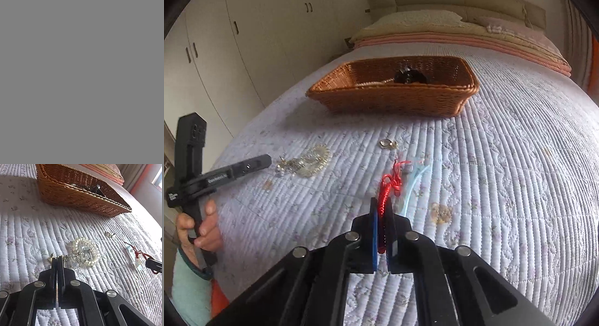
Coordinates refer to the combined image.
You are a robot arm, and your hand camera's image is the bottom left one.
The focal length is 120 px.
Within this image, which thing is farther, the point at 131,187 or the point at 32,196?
the point at 131,187

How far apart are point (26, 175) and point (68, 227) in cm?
22.6

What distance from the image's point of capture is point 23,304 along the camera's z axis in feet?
0.186

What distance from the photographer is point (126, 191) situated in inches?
50.40

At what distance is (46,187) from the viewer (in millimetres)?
182

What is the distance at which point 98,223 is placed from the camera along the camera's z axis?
28.4 centimetres

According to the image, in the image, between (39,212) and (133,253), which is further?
(133,253)

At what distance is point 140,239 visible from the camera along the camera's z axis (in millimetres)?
383

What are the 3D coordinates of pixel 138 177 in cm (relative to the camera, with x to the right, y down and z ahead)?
(113.9, -116.9, 168.7)

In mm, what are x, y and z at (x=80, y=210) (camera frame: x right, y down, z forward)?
(1, -85, 276)

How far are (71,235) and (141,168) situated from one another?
7.381 ft

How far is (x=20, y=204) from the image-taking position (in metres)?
0.184

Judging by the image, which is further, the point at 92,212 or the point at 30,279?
the point at 92,212

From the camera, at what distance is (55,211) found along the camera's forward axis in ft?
0.733

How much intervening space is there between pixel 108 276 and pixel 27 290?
0.149 meters

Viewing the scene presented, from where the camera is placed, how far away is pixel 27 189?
226 mm

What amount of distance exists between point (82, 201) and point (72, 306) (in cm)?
21.5
